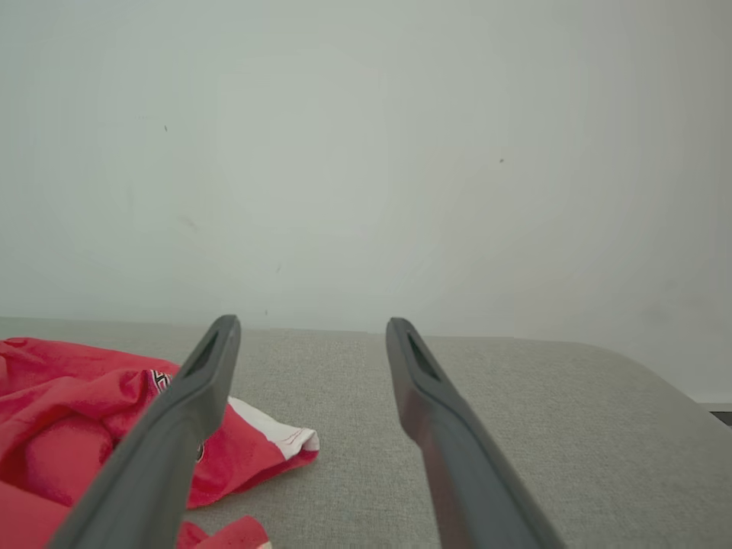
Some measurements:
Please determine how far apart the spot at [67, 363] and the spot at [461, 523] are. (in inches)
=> It's about 12.4 inches.
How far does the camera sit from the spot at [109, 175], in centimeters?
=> 60.6 centimeters, roughly.
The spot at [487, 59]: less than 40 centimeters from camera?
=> no
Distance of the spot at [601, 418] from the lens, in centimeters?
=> Roughly 34.1 centimeters.
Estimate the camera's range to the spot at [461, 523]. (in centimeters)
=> 6.2 centimeters, roughly.
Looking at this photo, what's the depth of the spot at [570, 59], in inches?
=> About 23.7 inches.
